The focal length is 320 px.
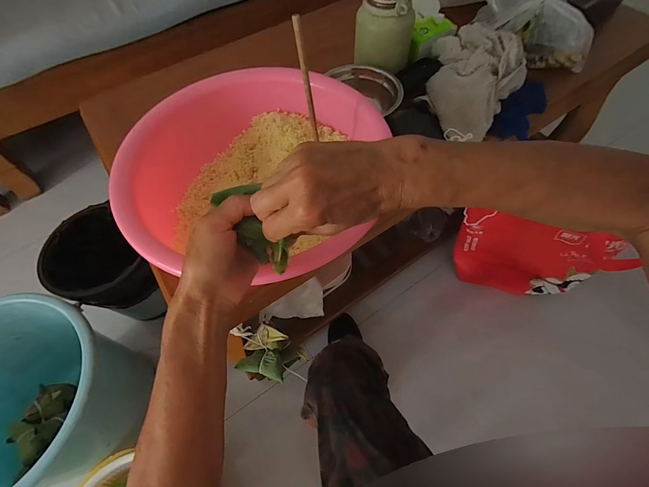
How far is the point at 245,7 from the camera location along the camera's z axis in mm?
948

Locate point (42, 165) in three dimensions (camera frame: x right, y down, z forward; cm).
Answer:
(-98.9, -27.5, 111.7)

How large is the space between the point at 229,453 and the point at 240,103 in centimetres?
81.8

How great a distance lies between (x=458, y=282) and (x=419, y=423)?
38.7cm

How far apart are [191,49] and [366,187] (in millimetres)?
982

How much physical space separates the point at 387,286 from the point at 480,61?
0.542 meters

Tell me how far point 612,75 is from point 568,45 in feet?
1.083

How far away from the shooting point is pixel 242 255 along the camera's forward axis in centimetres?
29.2

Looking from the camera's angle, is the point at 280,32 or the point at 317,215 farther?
the point at 280,32

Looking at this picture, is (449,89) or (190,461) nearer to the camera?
(190,461)

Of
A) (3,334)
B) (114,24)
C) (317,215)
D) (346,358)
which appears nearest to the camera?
(317,215)

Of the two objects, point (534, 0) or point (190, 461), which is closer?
point (190, 461)

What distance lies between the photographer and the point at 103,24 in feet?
2.839

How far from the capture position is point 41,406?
656 millimetres

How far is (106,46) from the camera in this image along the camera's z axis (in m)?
0.890

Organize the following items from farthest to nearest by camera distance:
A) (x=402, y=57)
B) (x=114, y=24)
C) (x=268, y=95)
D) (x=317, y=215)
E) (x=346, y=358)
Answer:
(x=114, y=24), (x=402, y=57), (x=268, y=95), (x=346, y=358), (x=317, y=215)

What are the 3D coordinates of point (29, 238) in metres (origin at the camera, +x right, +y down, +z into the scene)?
(-1.027, -0.017, 1.107)

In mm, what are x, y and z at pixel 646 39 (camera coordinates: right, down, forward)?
(734, -465, 724)

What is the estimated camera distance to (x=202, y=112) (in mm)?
498

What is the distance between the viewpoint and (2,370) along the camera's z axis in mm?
657

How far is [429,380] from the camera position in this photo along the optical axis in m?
0.817

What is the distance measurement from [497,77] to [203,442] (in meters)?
0.642

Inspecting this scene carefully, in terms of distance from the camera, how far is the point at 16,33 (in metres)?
0.829
